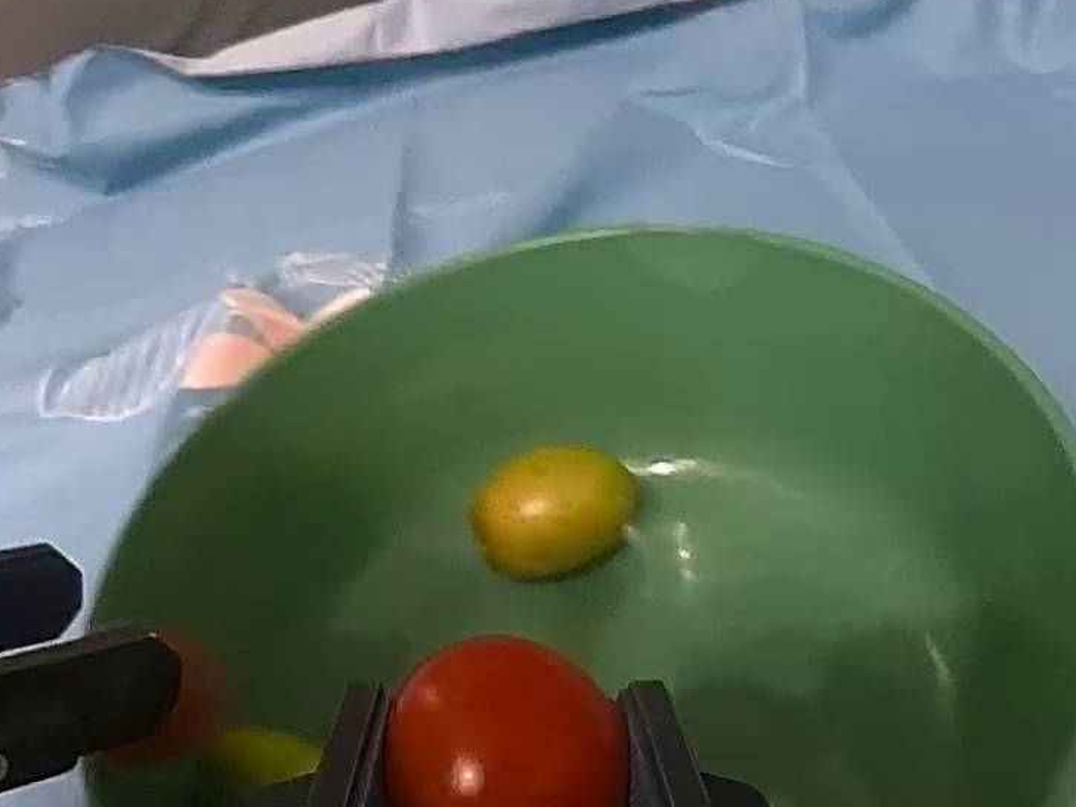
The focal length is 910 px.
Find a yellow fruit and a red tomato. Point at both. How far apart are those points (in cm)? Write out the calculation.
Yellow fruit: at (554, 509), depth ≈ 24.1 cm
Red tomato: at (506, 750), depth ≈ 10.2 cm
Offset across the image ≈ 2.6 cm
Depth offset = 24.1 − 10.2 = 13.9 cm
Straight-line distance = √(offset across the image² + depth offset²) = √(2.6² + 13.9²) = 14.1 cm
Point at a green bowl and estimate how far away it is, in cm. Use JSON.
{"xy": [866, 569], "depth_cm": 22.0}
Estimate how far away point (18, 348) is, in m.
0.421
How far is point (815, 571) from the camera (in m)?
0.228
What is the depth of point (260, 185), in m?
0.498
